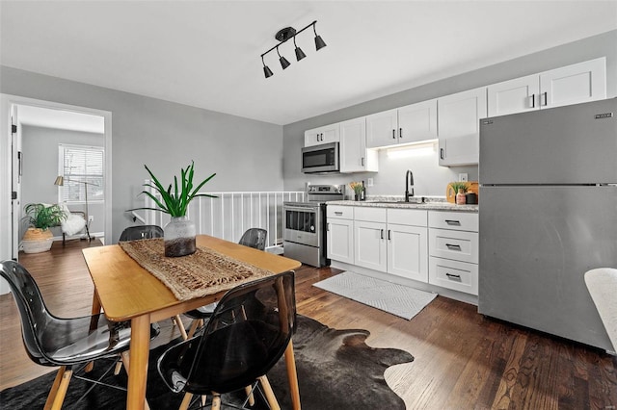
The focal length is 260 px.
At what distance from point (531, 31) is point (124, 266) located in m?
3.34

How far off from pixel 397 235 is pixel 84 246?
227 inches

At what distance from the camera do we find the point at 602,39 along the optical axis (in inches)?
85.4

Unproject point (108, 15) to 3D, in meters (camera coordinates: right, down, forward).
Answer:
(-1.47, -1.39, 1.94)

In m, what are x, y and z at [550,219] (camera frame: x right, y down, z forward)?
(1.75, 0.11, 1.90)

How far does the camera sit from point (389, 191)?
3.65 m

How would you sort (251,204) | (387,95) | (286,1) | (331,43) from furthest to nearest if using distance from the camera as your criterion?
1. (251,204)
2. (387,95)
3. (331,43)
4. (286,1)

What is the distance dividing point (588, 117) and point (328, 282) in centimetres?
261

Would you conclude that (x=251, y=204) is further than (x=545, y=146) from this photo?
Yes

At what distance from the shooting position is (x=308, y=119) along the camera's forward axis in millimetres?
4699

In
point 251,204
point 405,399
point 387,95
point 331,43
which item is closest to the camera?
point 405,399

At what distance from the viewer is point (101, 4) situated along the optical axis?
1.82 m

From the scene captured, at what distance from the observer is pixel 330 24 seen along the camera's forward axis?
6.76ft

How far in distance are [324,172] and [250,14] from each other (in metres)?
2.61

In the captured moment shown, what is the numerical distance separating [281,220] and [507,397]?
3894 mm

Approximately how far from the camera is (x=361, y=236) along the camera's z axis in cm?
331

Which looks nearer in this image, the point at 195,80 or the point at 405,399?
the point at 405,399

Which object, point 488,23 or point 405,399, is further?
point 488,23

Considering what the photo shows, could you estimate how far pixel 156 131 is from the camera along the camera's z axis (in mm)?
3627

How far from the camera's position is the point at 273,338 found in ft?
3.19

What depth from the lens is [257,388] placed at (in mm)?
1461

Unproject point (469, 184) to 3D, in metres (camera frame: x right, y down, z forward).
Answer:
(1.75, -0.23, 2.87)

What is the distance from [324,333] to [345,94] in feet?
9.74
